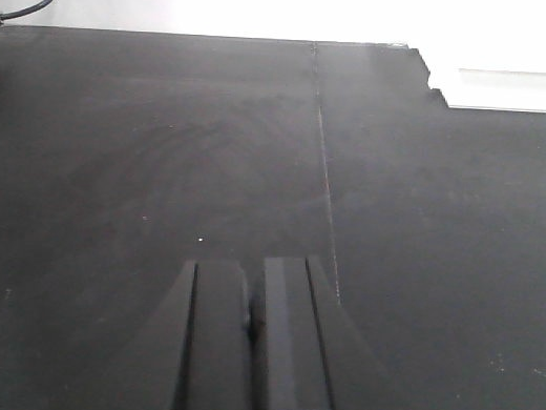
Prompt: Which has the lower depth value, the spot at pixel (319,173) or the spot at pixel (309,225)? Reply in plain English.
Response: Closer: the spot at pixel (309,225)

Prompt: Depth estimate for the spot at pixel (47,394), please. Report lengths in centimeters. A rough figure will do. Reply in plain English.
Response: Looks like 27 cm.

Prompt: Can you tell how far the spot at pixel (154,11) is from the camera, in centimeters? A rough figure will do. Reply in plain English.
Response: That's 72 cm.

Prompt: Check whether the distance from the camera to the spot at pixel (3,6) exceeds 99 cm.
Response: Nope

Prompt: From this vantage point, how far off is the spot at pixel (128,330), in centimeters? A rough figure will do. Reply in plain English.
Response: I'd estimate 30 cm.

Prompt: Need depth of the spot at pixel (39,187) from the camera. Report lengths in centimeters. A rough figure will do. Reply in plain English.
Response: It's about 41 cm away.

